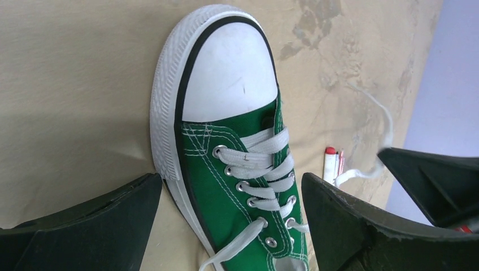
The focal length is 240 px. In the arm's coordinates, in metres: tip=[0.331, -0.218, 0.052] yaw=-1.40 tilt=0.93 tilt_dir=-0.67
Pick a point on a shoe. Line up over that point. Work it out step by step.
Shoe: at (223, 159)
Going straight down, the gripper lands at: (229, 178)
Error right in the picture ≈ -0.005 m
Error up in the picture ≈ 0.013 m
Picture right, in the arm's axes = (cos(yaw), sin(yaw)) = (cos(-1.40), sin(-1.40)) = (0.170, -0.985)
Picture up, in the arm's axes = (-sin(yaw), cos(yaw)) = (0.985, 0.170)
Move = error right × picture right + error up × picture up = -0.005 × (0.170, -0.985) + 0.013 × (0.985, 0.170) = (0.012, 0.007) m
Goal = tip + move = (0.331, -0.218) + (0.012, 0.007) = (0.343, -0.211) m
Length of the move = √(0.012² + 0.007²) = 0.014 m
Lined up before the move (within 0.02 m)? 0.014 < 0.02, so yes
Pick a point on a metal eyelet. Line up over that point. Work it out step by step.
Metal eyelet: at (271, 243)
Going straight down, the gripper lands at: (229, 178)
Error right in the picture ≈ 0.029 m
Error up in the picture ≈ -0.057 m
Picture right, in the arm's axes = (cos(yaw), sin(yaw)) = (cos(-1.40), sin(-1.40)) = (0.170, -0.985)
Picture up, in the arm's axes = (-sin(yaw), cos(yaw)) = (0.985, 0.170)
Move = error right × picture right + error up × picture up = 0.029 × (0.170, -0.985) + (-0.057) × (0.985, 0.170) = (-0.051, -0.038) m
Goal = tip + move = (0.331, -0.218) + (-0.051, -0.038) = (0.280, -0.256) m
Length of the move = √((-0.051)² + (-0.038)²) = 0.064 m
Lined up before the move (within 0.02 m)? 0.064 ≥ 0.02, so no
